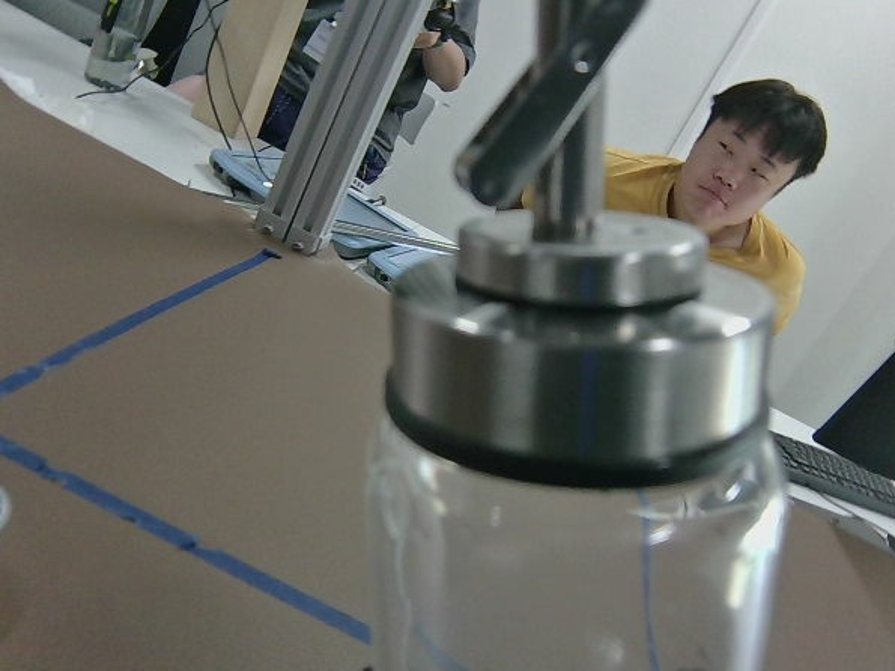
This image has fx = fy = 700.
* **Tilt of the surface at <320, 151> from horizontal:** 90°
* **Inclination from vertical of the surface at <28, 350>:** 90°
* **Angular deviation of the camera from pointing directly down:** 68°
